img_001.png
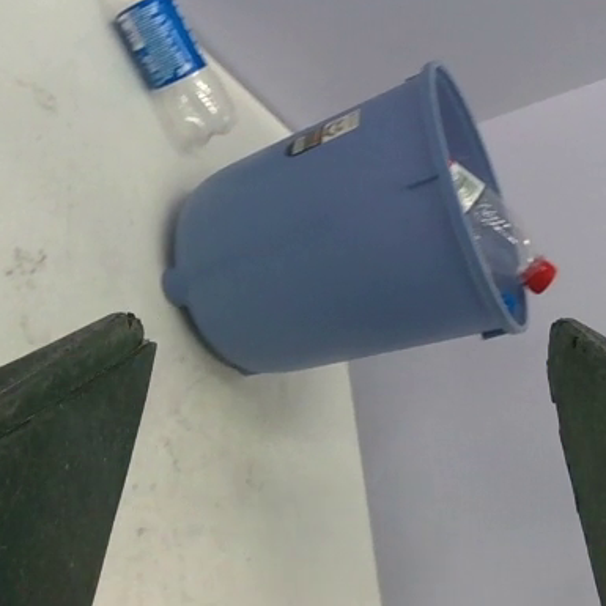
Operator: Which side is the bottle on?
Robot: left
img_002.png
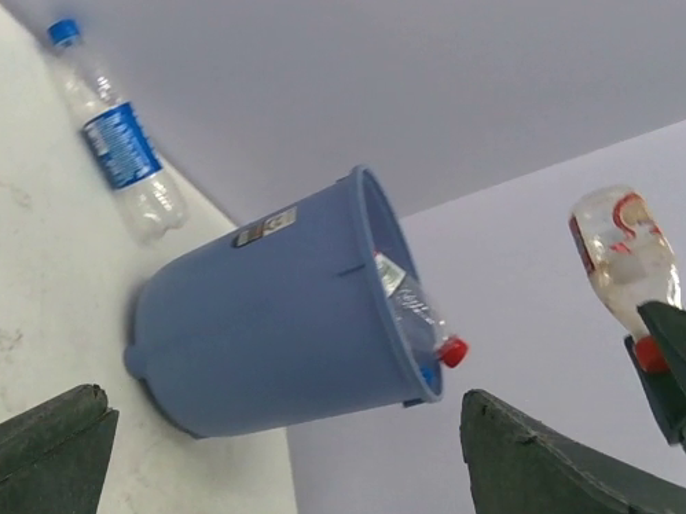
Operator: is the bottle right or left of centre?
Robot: left
